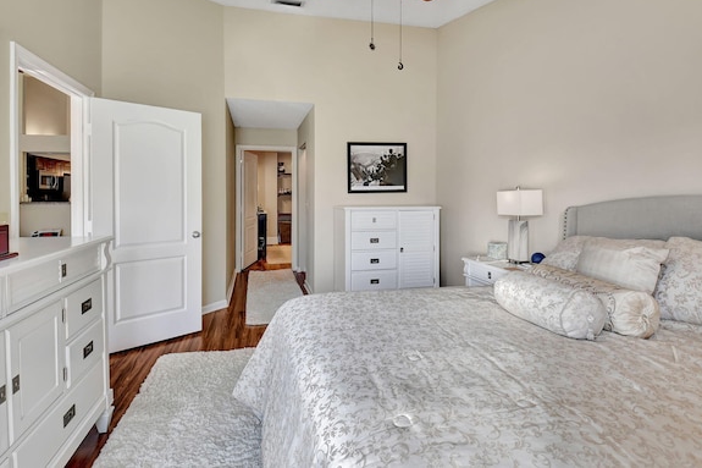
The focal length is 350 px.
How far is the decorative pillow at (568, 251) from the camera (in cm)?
211.7
